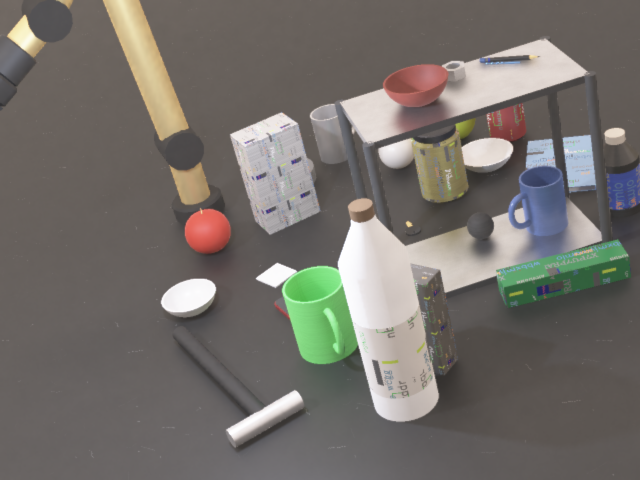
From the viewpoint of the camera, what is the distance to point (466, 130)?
2.077 metres

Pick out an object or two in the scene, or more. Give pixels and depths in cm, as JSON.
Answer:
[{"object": "box", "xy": [563, 273], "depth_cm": 162.5}, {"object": "bowl", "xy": [189, 297], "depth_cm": 185.0}]

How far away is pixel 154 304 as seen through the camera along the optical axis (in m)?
1.867

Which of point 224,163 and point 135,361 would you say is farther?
point 224,163

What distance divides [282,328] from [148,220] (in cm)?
50.0

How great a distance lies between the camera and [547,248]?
1.731 metres

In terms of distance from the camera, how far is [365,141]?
61.40 inches

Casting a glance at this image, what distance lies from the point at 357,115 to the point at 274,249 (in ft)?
1.259

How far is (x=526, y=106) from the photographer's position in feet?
7.103

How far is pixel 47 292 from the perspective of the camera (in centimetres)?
197.7

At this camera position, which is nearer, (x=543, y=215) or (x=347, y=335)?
(x=347, y=335)

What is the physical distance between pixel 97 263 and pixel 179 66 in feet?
2.816

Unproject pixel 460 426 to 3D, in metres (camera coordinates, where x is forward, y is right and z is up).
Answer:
(1.458, 0.181, -0.241)

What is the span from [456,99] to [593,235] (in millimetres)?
326

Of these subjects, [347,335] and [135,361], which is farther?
[135,361]

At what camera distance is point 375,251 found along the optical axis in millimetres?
1368

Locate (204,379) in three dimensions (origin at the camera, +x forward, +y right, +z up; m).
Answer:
(1.664, -0.170, -0.206)

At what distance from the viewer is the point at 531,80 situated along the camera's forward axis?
1.596 meters
